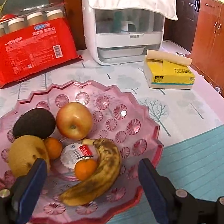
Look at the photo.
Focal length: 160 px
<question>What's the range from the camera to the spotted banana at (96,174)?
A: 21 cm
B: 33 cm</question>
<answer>A: 21 cm</answer>
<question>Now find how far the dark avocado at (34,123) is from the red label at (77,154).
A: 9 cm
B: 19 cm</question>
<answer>A: 9 cm</answer>
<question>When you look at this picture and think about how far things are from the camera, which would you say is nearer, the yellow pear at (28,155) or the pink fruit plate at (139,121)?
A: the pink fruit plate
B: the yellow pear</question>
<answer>B: the yellow pear</answer>
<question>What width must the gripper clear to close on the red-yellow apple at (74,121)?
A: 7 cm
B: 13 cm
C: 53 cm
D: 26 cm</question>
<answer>A: 7 cm</answer>
